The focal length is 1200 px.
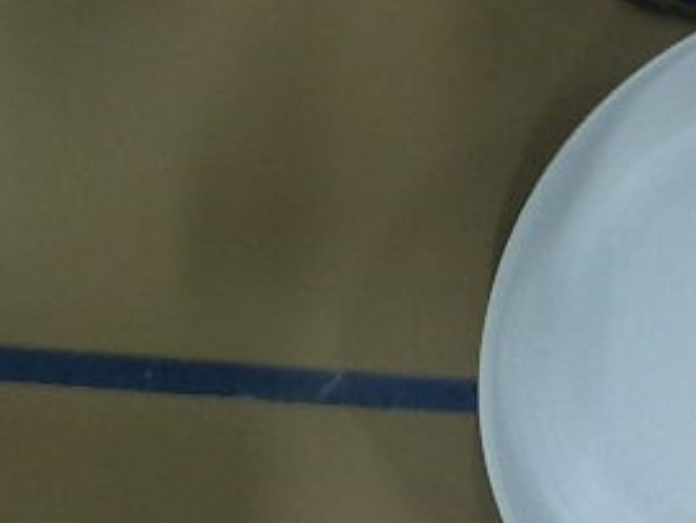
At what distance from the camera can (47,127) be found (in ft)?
0.978

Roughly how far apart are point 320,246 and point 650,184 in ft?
0.301

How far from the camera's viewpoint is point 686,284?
0.340 meters

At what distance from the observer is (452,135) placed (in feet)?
1.049

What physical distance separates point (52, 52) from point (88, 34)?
10 millimetres

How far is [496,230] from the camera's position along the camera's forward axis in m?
0.327

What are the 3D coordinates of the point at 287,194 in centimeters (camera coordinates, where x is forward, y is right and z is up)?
(31.4, -1.6, 1.8)

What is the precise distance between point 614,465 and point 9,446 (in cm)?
16.6

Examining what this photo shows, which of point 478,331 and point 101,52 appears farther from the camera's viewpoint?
point 478,331

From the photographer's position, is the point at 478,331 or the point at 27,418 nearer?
the point at 27,418

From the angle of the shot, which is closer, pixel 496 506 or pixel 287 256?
pixel 287 256

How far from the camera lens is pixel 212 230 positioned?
0.311m

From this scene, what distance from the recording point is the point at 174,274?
312mm

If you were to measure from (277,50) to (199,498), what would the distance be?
122mm

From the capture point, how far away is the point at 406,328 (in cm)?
32.7

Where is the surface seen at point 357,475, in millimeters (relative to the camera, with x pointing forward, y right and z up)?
(333, 2, -58)

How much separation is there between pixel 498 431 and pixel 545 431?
2.8 centimetres

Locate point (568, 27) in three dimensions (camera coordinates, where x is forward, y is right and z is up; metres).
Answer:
(0.320, 0.059, 0.063)

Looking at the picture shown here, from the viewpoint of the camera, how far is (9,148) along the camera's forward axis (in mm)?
297

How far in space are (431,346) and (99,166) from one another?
0.102 metres

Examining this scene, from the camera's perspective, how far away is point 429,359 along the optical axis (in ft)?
1.085
